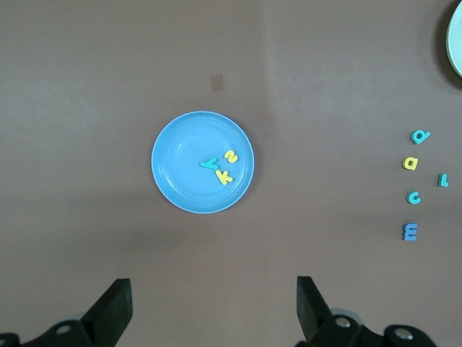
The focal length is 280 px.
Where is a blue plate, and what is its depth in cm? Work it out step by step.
Position in the image: (199, 136)
Opposite edges: (151, 162), (253, 162)
Span in the image = 253 - 151 = 102 px
Real span ≈ 19.7 cm
Depth = focal length · real span / span in the image = 280 · 19.7 / 102 = 54.1 cm
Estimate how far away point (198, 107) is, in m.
0.549
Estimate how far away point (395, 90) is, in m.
0.546
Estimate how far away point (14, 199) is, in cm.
57.1
